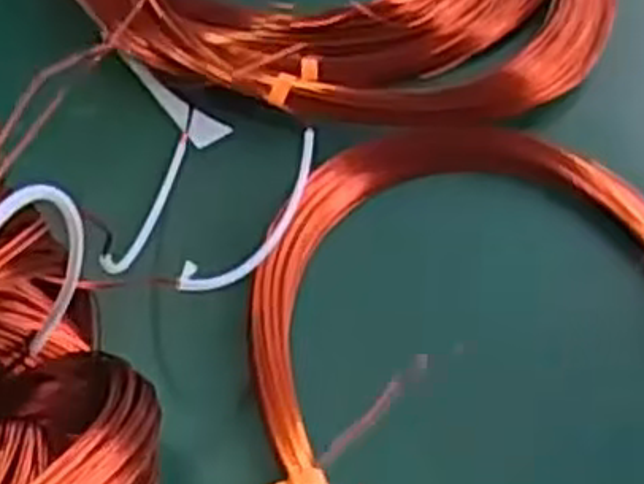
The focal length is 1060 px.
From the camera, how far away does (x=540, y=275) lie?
1.288 feet

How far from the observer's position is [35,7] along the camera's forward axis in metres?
0.466

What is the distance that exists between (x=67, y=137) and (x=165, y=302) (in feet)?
0.264

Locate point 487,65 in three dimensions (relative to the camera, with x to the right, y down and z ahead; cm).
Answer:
(6.8, -7.2, 44.1)

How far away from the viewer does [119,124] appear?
420 millimetres

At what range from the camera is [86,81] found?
0.422 metres

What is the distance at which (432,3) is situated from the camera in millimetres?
458

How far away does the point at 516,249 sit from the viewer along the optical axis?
1.302 feet

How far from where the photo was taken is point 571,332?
15.13 inches

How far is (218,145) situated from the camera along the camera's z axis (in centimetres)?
42.2

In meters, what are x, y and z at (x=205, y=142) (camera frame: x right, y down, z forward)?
(-0.047, -0.040, 0.423)

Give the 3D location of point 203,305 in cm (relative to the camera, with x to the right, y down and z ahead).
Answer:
(-4.3, 2.3, 38.6)

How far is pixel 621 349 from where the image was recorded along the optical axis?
377mm

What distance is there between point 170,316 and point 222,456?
5.8 cm
